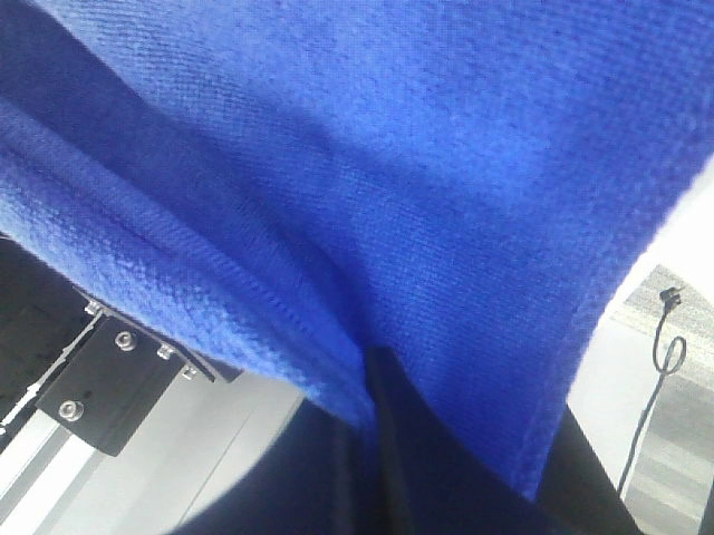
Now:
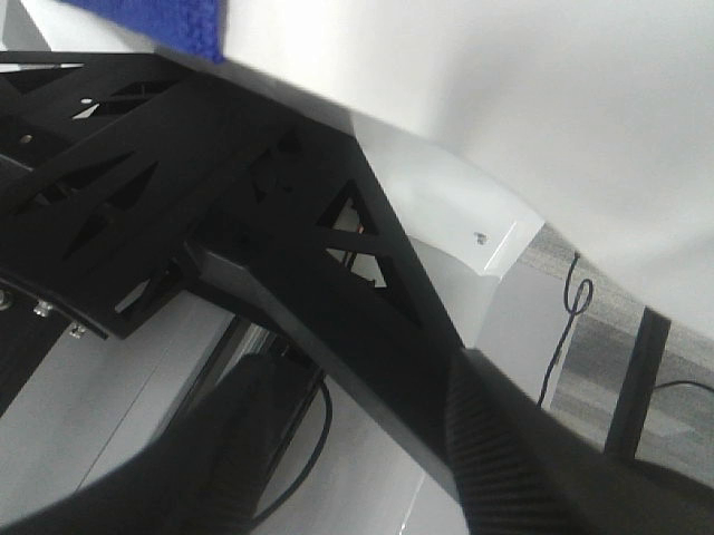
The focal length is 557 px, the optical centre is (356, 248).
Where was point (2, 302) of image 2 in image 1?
[129, 343]
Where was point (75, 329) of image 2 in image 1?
[187, 371]
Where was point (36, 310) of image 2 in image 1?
[159, 352]
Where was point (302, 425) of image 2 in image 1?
hidden
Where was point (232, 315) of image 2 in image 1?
hidden
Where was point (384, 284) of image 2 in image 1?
hidden
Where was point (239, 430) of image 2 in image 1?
on the gripper
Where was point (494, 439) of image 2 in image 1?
on the gripper
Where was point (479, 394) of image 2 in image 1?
on the gripper
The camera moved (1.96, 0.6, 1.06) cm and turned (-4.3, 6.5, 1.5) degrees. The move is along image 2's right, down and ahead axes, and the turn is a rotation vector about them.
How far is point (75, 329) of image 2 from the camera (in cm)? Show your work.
Same point in image 1: (187, 371)
Lens distortion: small
With the camera's turn undone = (187, 371) rotated by (4.3, -6.5, -1.5) degrees = (121, 337)
Parallax in x = 121 − 75 = 46 px
Pixels from centre = 121 − 356 = -235 px
Depth = (focal length × move right − pixels from centre × move ahead) ÷ parallax = (557 × 1.96 − (-235) × 1.06) ÷ 46 = (1091.72 − (-249.1)) ÷ 46 = 1340.82 ÷ 46 = 29.1 cm
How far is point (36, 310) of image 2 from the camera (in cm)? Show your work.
Same point in image 1: (159, 352)
Lens distortion: small
With the camera's turn undone = (159, 352) rotated by (4.3, -6.5, -1.5) degrees = (90, 319)
Parallax in x = 90 − 36 = 54 px
Pixels from centre = 90 − 356 = -266 px
Depth = (focal length × move right − pixels from centre × move ahead) ÷ parallax = (557 × 1.96 − (-266) × 1.06) ÷ 54 = (1091.72 − (-281.96)) ÷ 54 = 1373.68 ÷ 54 = 25.4 cm
